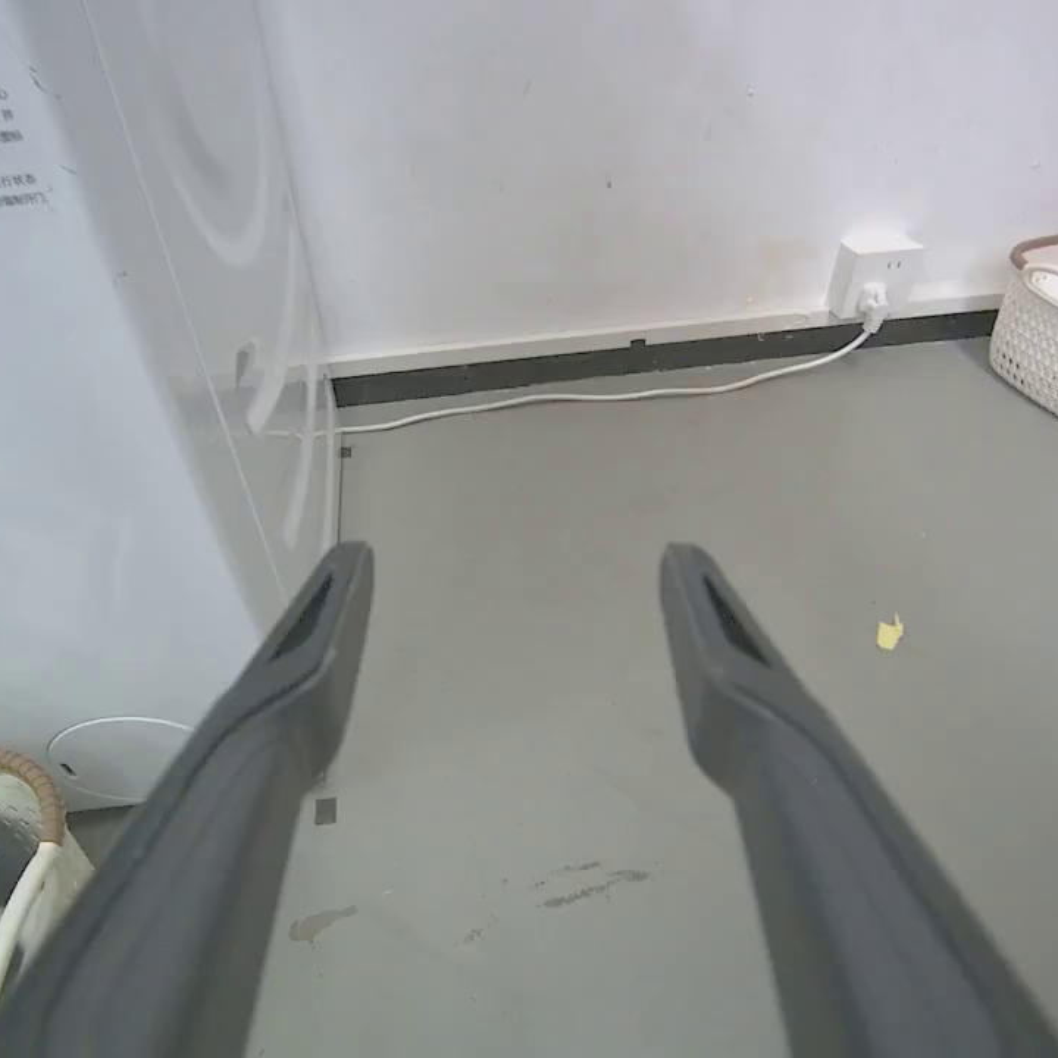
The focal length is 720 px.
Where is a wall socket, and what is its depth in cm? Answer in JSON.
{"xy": [882, 259], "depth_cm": 94.9}
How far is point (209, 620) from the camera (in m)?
0.43
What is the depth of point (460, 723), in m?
0.64
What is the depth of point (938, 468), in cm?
87.8
